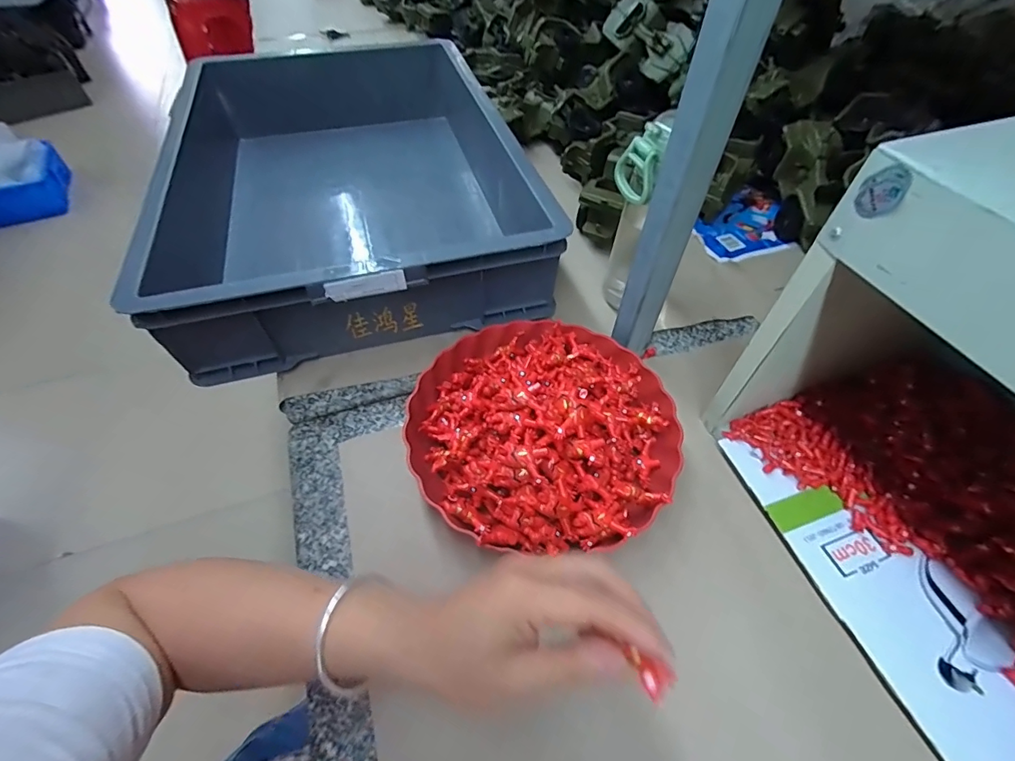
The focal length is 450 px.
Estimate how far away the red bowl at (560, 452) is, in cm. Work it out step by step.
Edge pixels: (403, 436), (683, 436)
True span ≈ 25.7 cm
Span in the image = 683 - 403 = 280 px
Depth = focal length × true span / span in the image = 450 × 25.7 / 280 = 41.3 cm
